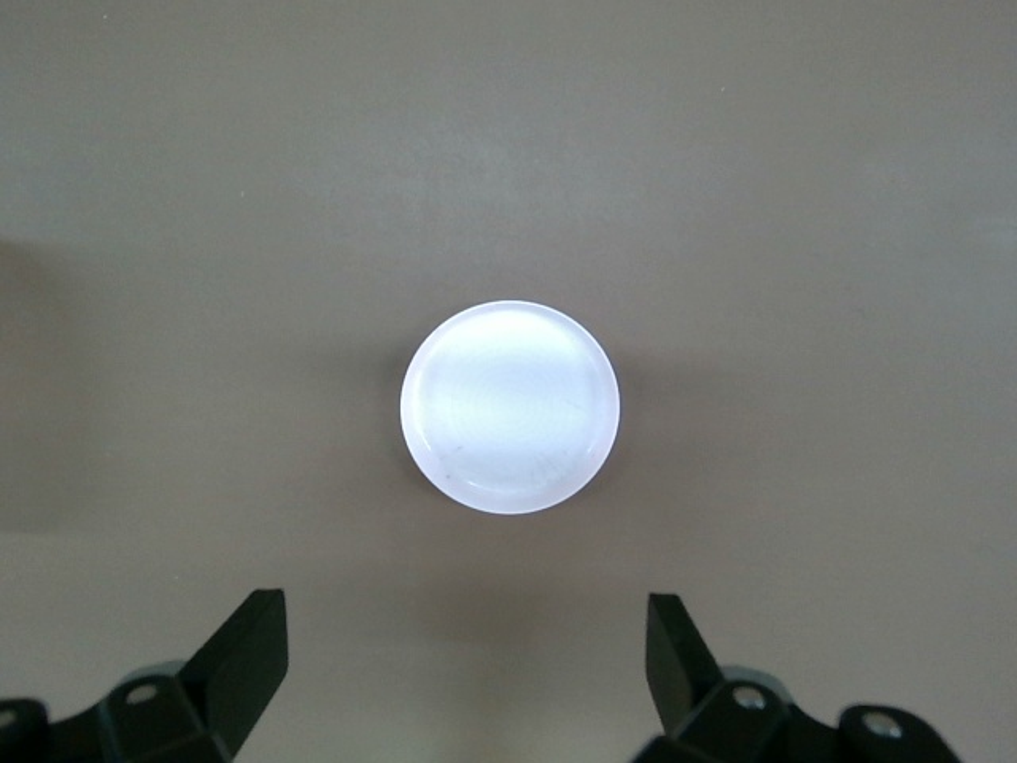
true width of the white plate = 18.4 centimeters
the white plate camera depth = 53.1 centimeters
